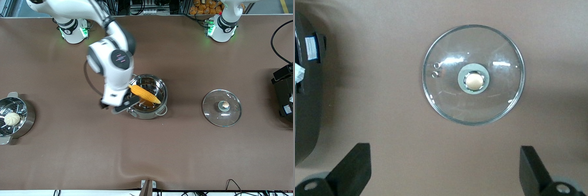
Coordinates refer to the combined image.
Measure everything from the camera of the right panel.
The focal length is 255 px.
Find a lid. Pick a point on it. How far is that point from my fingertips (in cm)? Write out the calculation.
Where the fingertips would meet: at (445, 159), depth ≈ 16.4 cm
Lid: at (473, 75), depth ≈ 54.1 cm
Ahead = object depth - fingertip depth = 54.1 - 16.4 = 37.7 cm
Right of the fingertips ≈ 3.6 cm
Down from the fingertips ≈ -3.7 cm
Straight-line distance = sqrt(ahead^2 + right^2 + down^2) = sqrt(37.7^2 + 3.6^2 + (-3.7)^2) = 38.1 cm
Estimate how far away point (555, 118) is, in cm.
62.4
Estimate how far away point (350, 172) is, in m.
0.122
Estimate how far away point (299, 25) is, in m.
0.452
